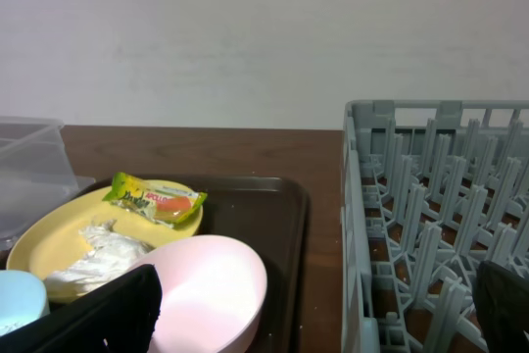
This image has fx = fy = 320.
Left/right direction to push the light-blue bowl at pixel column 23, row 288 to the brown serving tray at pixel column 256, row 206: right.
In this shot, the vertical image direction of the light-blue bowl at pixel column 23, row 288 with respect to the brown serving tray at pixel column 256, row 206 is down.
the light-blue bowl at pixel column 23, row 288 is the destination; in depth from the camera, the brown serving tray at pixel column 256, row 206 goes closer
